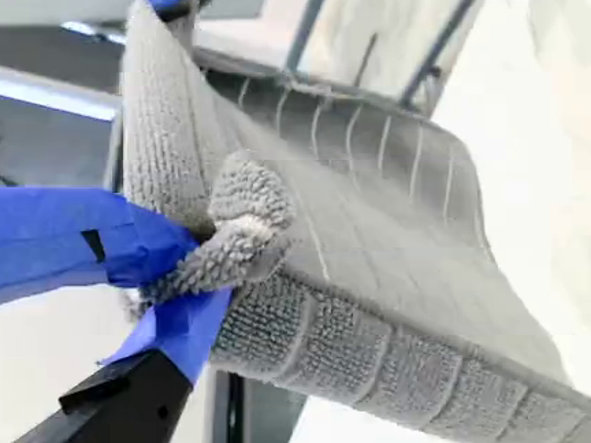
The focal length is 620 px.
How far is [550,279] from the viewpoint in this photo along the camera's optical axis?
1.405ft

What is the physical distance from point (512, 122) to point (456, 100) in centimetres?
11.8

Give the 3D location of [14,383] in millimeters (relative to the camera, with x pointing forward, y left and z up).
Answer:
(824, 377, -217)

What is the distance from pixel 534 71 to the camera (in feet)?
1.606

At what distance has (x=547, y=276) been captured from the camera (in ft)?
1.417

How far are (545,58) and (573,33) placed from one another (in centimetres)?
3.2

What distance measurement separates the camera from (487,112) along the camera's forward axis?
0.555 meters

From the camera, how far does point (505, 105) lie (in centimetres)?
52.6

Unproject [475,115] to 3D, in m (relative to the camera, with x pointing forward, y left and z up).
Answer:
(0.577, -0.166, 0.098)

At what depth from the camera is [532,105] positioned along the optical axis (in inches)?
19.05

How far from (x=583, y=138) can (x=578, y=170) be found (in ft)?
0.070

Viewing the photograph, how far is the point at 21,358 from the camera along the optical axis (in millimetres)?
843

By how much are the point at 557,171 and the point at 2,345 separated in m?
0.741

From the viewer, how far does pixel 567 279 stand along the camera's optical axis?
0.412 meters

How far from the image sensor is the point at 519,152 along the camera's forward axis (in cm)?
49.1

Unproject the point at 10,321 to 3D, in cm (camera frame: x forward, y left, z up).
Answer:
(86.4, 40.2, -14.2)
